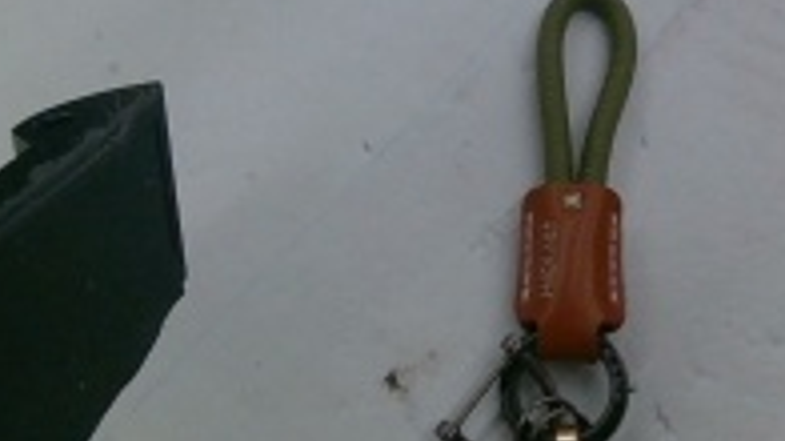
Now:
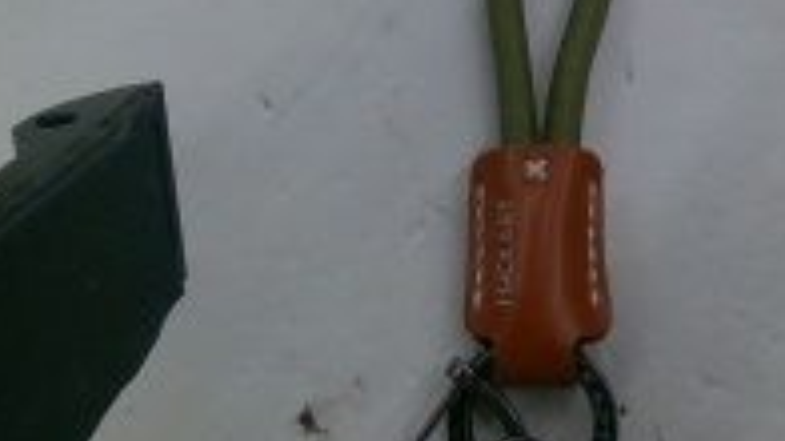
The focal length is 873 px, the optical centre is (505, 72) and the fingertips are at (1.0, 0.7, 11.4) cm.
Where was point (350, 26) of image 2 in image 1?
[431, 94]
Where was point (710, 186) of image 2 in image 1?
[704, 227]
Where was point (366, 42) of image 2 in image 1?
[444, 106]
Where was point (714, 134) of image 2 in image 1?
[708, 188]
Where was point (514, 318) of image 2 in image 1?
[553, 307]
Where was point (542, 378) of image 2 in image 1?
[572, 355]
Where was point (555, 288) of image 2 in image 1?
[585, 288]
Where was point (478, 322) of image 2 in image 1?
[526, 310]
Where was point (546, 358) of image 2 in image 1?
[576, 339]
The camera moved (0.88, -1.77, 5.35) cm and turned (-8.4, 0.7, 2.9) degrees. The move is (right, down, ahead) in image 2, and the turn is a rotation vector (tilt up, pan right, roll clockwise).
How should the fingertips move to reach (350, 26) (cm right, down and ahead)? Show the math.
Same point in image 1: (431, 94)
Lens distortion: small
With the camera's turn undone = (431, 94) rotated by (8.4, -0.7, -2.9) degrees = (418, -30)
Disparity in x = 418 − 350 = 68 px
Pixels from centre = 418 − 505 = -87 px
Depth = (focal length × move right − pixels from centre × move ahead) ÷ disparity = (873 × 0.88 − (-87) × 5.35) ÷ 68 = (768.24 − (-465.45)) ÷ 68 = 1233.69 ÷ 68 = 18.1 cm
Right of the camera = (x − centre x) × depth ÷ focal length = (350 − 505) × 18.1 ÷ 873 = -3.2 cm
Down from the camera = (y − centre y) × depth ÷ focal length = (26 − 72) × 18.1 ÷ 873 = -1.0 cm
Offset = (right, down, depth) − fingertips = (-3.2, -1.0, 18.1) − (1.0, 0.7, 11.4) = (-4.2, -1.7, 6.7) cm
Between the fingers? no
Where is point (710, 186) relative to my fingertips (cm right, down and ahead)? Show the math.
Same point in image 1: (704, 227)
Lens distortion: small
With the camera's turn undone = (704, 227) rotated by (8.4, -0.7, -2.9) degrees = (694, 87)
Disparity in y = 87 − 186 = -99 px
Pixels from centre = 87 − 72 = 15 px
Depth = (focal length × move down − pixels from centre × move ahead) ÷ disparity = (873 × (-1.77) − 15 × 5.35) ÷ (-99) = (-1545.21 − 80.25) ÷ (-99) = -1625.46 ÷ (-99) = 16.4 cm
Right of the camera = (x − centre x) × depth ÷ focal length = (710 − 505) × 16.4 ÷ 873 = 3.9 cm
Down from the camera = (y − centre y) × depth ÷ focal length = (186 − 72) × 16.4 ÷ 873 = 2.1 cm
Offset = (right, down, depth) − fingertips = (3.9, 2.1, 16.4) − (1.0, 0.7, 11.4) = (2.9, 1.4, 5.0) cm
Between the fingers? no
